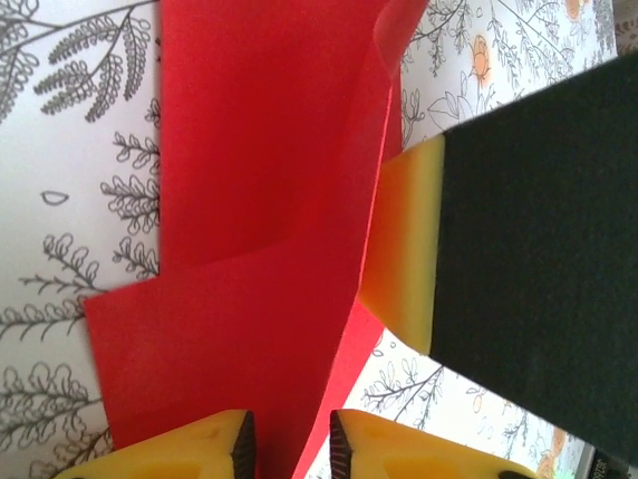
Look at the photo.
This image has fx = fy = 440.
(1) What is the full left/right, up/down, forward/back move of the jaws toward the red paper sheet seen at x=277, y=86?
Solution: Left: 4 mm, then up: 66 mm, then forward: 44 mm
